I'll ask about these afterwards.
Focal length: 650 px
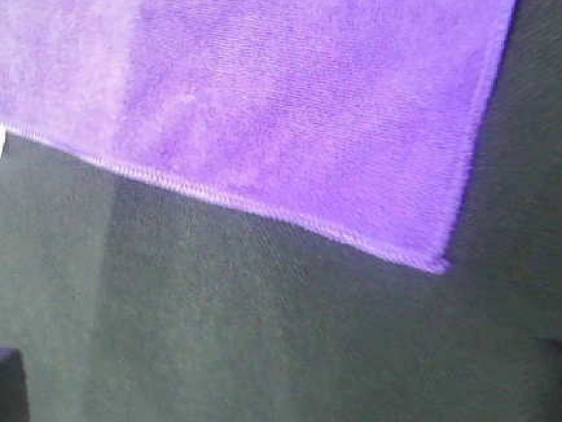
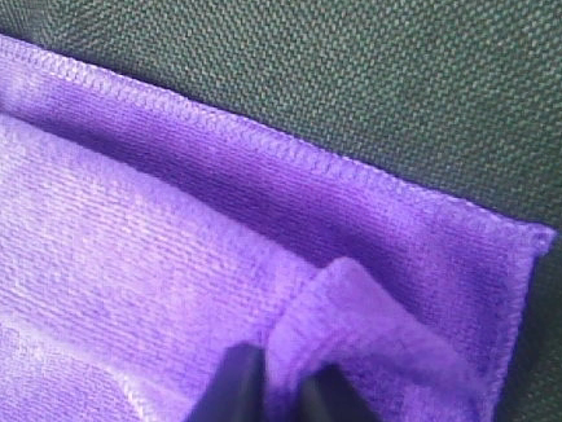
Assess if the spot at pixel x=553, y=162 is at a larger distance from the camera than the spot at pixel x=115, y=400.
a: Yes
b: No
b
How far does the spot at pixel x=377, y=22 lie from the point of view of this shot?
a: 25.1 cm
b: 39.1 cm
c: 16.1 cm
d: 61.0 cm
c
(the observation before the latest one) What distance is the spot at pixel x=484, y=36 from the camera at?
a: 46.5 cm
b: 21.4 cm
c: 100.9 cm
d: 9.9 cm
b
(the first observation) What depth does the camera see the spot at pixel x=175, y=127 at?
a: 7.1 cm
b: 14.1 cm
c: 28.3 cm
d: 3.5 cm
c
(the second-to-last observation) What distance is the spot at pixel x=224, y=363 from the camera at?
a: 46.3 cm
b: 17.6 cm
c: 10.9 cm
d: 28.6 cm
d
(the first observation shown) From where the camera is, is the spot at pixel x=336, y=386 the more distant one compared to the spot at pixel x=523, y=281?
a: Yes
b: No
a
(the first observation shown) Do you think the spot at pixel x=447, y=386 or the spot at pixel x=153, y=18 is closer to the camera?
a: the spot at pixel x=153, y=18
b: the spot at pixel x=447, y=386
b
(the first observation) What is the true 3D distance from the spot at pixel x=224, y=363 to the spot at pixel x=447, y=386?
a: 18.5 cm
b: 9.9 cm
b
